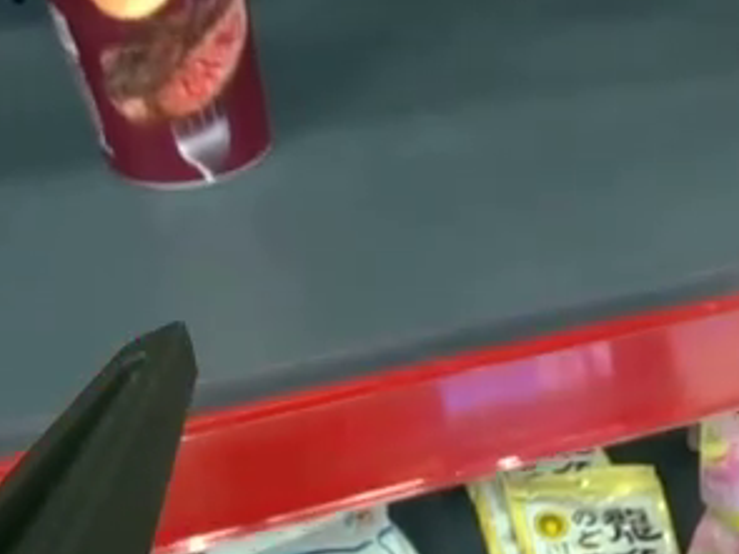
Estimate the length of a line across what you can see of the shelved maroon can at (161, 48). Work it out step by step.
True span ≈ 6.2 cm
Edge pixels: (74, 63), (249, 35)
Apparent span = √((249 - 74)² + (63 - 35)²) = 177 px
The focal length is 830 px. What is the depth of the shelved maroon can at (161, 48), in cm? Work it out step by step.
Depth = focal length × true span / apparent span = 830 × 6.2 / 177 = 29.1 cm
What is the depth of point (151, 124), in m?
0.295
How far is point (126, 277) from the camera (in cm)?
27.4
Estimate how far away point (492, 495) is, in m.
0.687
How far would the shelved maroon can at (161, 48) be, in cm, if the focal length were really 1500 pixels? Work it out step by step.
Depth = focal length × true span / apparent span = 1500 × 6.2 / 177 = 52.5 cm
